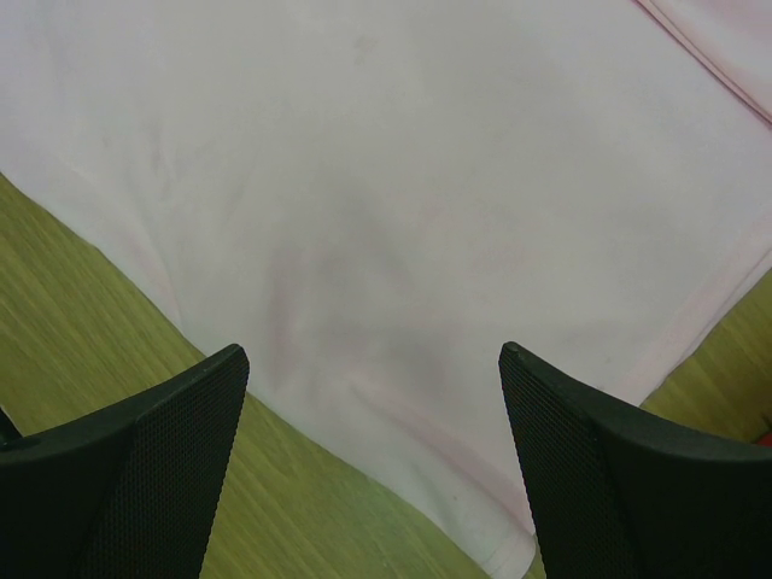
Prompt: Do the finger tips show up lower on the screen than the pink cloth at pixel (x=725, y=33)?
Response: Yes.

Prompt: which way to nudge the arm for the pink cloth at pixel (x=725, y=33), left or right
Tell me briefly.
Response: The pink cloth at pixel (x=725, y=33) is positioned to the gripper's right.

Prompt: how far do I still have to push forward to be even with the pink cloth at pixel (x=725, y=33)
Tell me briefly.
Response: The axial distance from the jaws to the pink cloth at pixel (x=725, y=33) is 171 mm.

